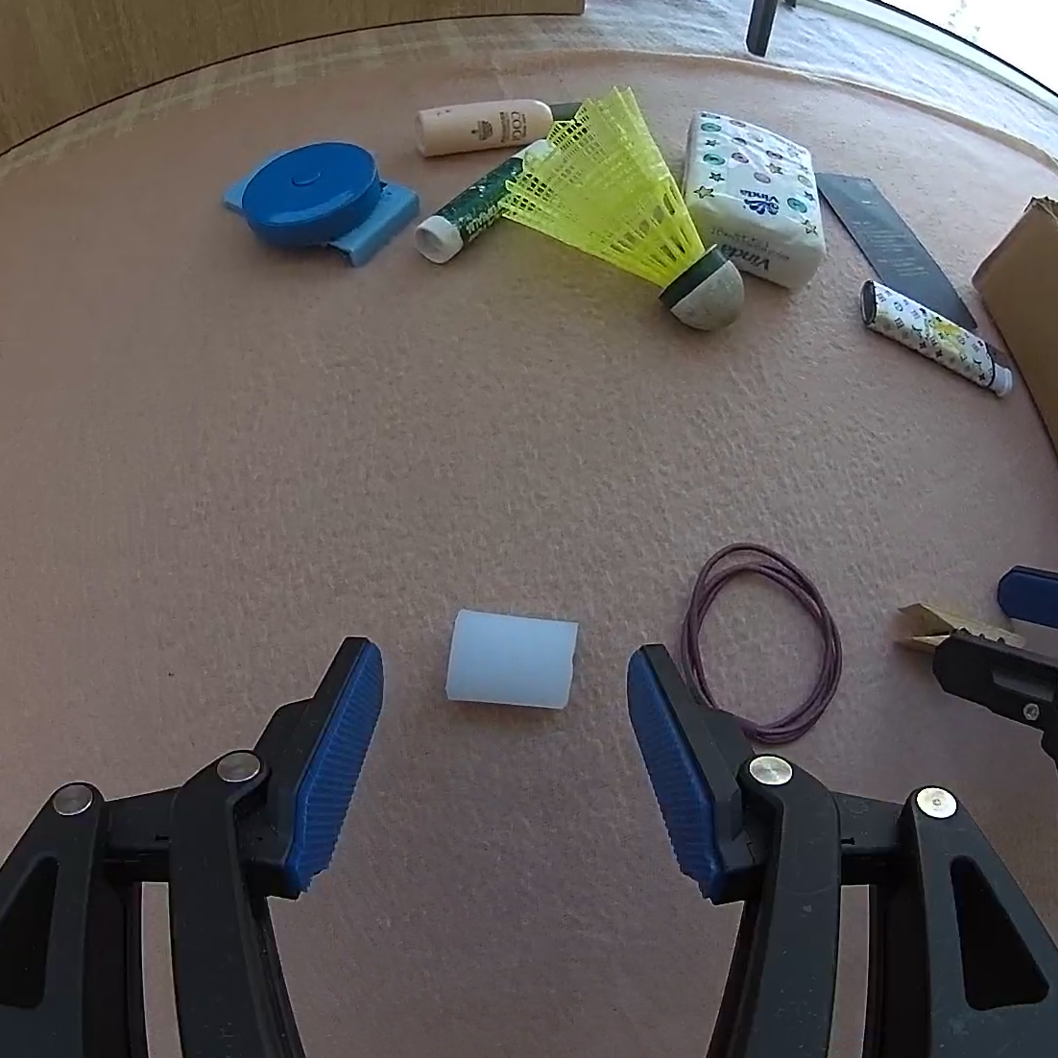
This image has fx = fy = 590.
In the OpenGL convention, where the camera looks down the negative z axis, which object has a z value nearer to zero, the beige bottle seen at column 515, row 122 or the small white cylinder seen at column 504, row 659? The small white cylinder
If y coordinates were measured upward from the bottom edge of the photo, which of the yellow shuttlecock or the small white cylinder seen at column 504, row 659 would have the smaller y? The small white cylinder
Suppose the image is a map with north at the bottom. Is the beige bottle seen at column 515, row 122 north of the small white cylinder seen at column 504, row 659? No
